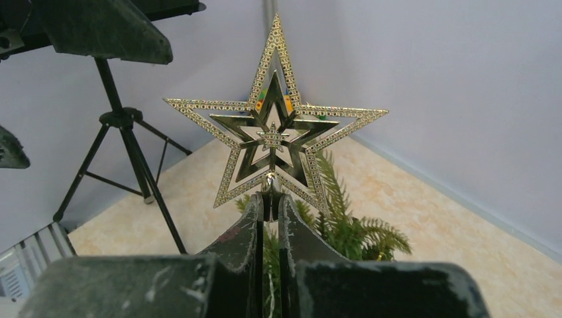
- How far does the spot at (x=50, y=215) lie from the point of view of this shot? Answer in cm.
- 66.7 centimeters.
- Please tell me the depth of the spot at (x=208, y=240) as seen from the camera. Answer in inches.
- 25.2 inches.
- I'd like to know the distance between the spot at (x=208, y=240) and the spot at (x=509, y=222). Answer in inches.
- 26.5 inches.
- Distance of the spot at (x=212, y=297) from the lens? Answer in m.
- 0.032 meters.
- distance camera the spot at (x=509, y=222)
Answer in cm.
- 63.2 centimeters.
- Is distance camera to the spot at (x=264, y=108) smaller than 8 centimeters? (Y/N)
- N.
